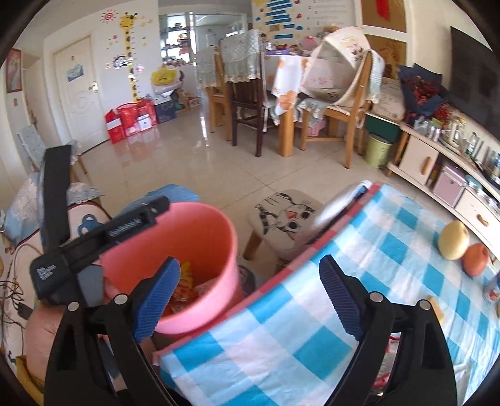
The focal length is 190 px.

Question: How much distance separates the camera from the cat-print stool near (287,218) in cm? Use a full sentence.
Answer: The z-distance from the camera to the cat-print stool near (287,218) is 60.3 cm.

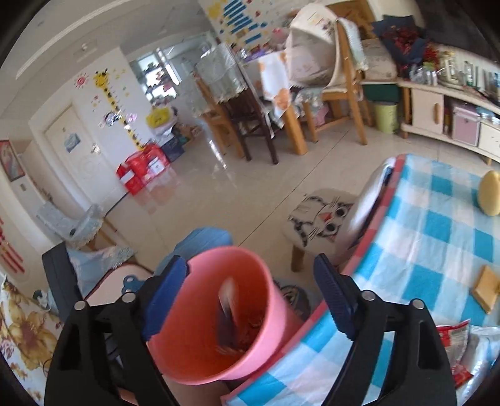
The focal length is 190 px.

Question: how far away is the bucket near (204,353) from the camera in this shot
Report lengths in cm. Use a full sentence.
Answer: Along the camera's viewing axis, the bucket near (204,353) is 26.9 cm out.

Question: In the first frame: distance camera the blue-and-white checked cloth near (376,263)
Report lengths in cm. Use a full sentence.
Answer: From the lens, the blue-and-white checked cloth near (376,263) is about 26.0 cm away.

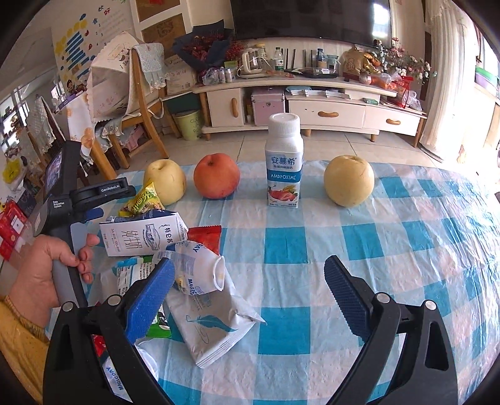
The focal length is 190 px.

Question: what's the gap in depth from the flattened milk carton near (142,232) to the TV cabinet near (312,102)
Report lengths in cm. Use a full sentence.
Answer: The camera's distance to the TV cabinet near (312,102) is greater than its distance to the flattened milk carton near (142,232) by 87.1 cm.

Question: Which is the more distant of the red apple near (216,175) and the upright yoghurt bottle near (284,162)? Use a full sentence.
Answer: Of the red apple near (216,175) and the upright yoghurt bottle near (284,162), the one sitting further away is the red apple.

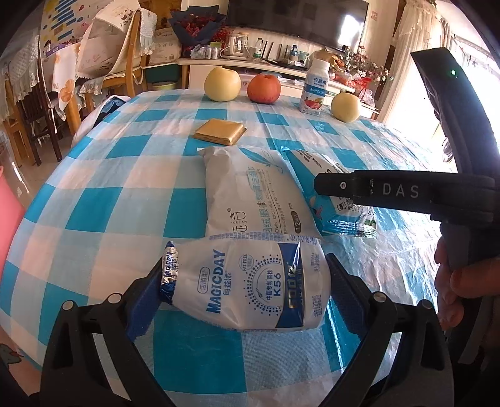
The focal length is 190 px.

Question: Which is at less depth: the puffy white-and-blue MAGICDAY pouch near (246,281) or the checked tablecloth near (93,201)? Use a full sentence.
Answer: Of the puffy white-and-blue MAGICDAY pouch near (246,281) and the checked tablecloth near (93,201), the one in front from the camera's view is the puffy white-and-blue MAGICDAY pouch.

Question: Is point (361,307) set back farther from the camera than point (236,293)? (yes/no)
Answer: no

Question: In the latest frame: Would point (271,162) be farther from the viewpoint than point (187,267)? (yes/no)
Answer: yes

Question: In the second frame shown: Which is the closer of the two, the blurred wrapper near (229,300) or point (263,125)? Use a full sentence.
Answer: Comparing how far the blurred wrapper near (229,300) and point (263,125) are from the camera, the nearer is the blurred wrapper near (229,300).

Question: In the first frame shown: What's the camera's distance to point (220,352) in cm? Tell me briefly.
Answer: The distance from the camera to point (220,352) is 17.9 cm.

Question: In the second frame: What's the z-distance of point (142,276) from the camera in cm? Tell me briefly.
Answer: From the lens, point (142,276) is about 58.8 cm away.

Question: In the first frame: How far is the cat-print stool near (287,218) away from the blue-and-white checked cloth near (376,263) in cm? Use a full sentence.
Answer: As the crow flies, the cat-print stool near (287,218) to the blue-and-white checked cloth near (376,263) is 35.9 cm.

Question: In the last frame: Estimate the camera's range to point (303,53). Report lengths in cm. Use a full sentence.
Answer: From where the picture was taken, point (303,53) is about 125.4 cm away.

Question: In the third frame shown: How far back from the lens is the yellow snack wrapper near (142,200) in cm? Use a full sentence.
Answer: The yellow snack wrapper near (142,200) lies at roughly 25.7 cm from the camera.

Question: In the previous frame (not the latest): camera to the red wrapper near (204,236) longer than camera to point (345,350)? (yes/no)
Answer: yes

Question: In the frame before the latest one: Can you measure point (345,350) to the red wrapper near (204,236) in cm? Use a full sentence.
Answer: Point (345,350) and the red wrapper near (204,236) sit about 23.7 cm from each other.

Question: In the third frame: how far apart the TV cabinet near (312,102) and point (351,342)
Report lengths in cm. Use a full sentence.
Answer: Point (351,342) lies at a distance from the TV cabinet near (312,102) of about 130.2 cm.

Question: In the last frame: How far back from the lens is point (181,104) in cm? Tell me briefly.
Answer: The camera sees point (181,104) at a depth of 34.3 cm.

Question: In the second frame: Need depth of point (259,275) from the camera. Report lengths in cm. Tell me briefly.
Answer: Along the camera's viewing axis, point (259,275) is 26.0 cm out.

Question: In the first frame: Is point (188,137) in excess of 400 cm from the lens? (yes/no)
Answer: no

